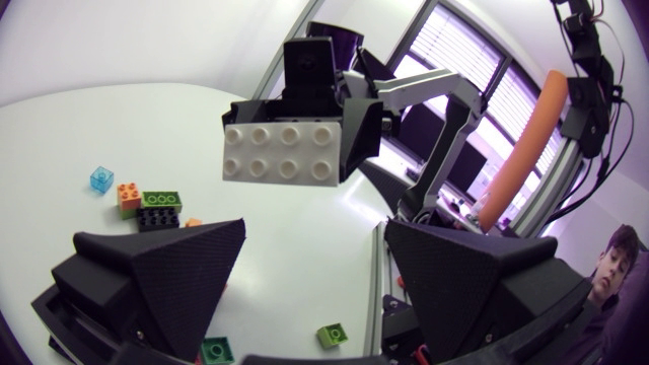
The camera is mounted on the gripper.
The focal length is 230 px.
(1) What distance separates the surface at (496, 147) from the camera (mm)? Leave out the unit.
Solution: 2116
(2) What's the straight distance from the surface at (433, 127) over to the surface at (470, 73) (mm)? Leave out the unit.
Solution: 1112
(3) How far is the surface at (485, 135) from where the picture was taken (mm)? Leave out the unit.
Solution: 2108
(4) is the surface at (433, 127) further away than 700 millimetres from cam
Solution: Yes
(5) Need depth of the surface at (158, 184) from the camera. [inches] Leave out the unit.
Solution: 13.1
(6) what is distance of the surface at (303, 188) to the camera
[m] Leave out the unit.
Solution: 0.604
